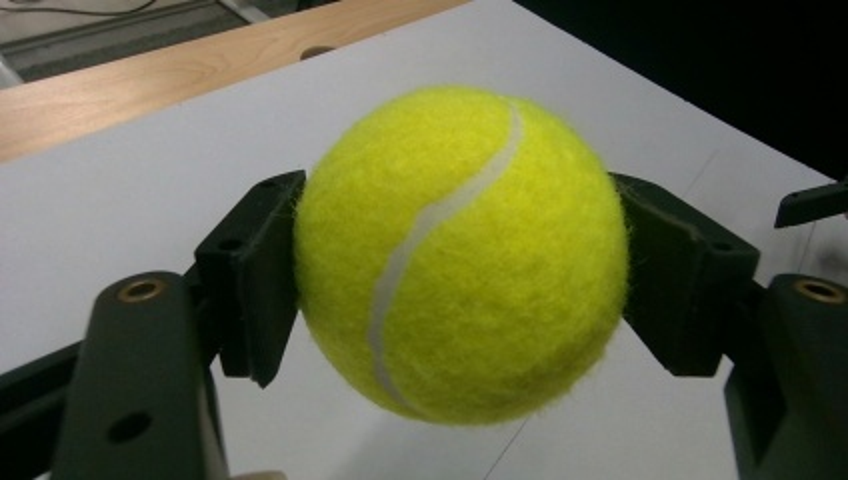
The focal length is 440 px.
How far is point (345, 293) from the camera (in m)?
0.08
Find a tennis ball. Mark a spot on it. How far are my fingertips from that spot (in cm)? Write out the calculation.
Where the fingertips would meet: pixel (443, 221), depth ≈ 10.8 cm
Tennis ball: pixel (461, 235), depth ≈ 7.2 cm
Forward = object depth - fingertip depth = 7.2 - 10.8 = -3.6 cm
Right of the fingertips ≈ 0.1 cm
Down from the fingertips ≈ 0.4 cm
Distance = √(forward² + right² + down²) = √((-3.6)² + 0.1² + 0.4²) = 3.6 cm
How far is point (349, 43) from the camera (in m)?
0.44
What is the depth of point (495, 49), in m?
0.44
